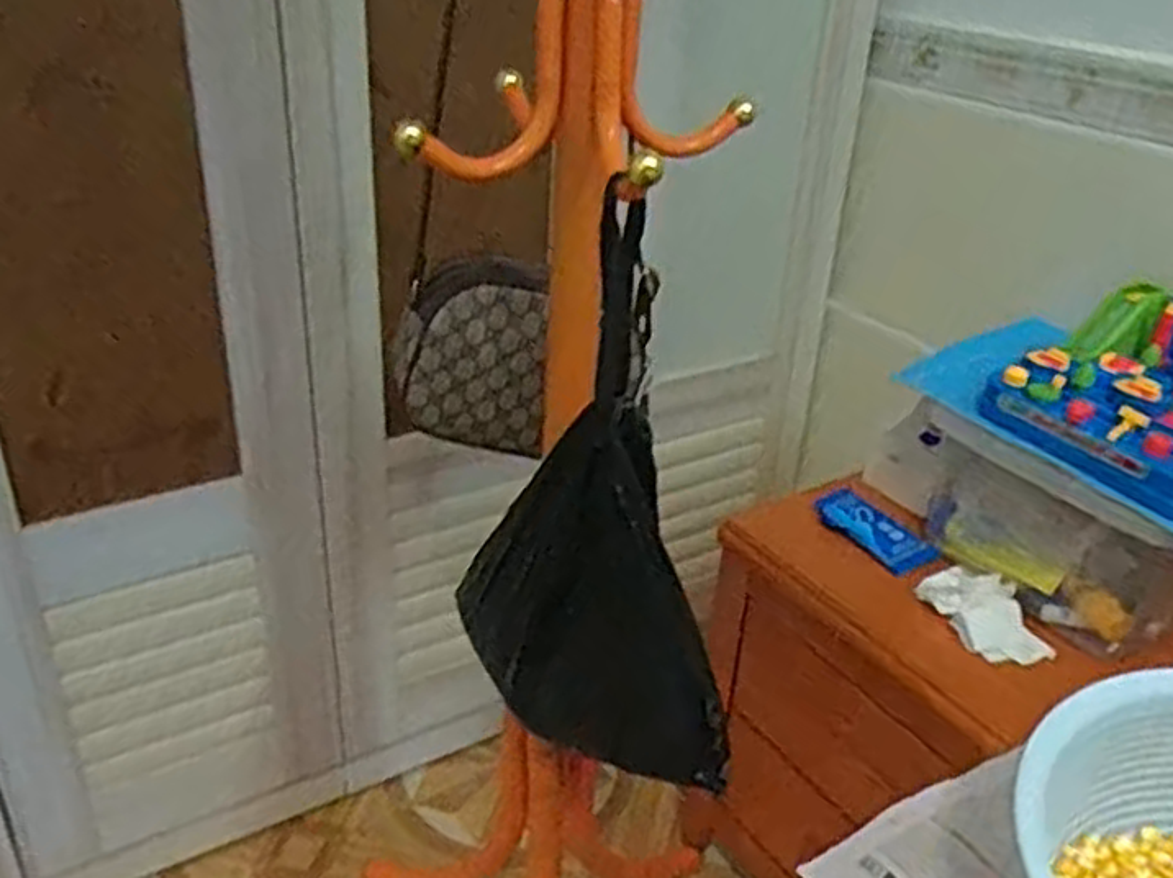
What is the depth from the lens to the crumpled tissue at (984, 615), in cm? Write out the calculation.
Opposite edges: (941, 569), (1033, 665)
Actual size across the view ≈ 12.1 cm
Apparent size = √((1033 - 941)² + (665 - 569)²) = 133 px
Focal length ≈ 1030 px
Distance from the camera = focal length × actual size / apparent size = 1030 × 12.1 / 133 = 93.7 cm
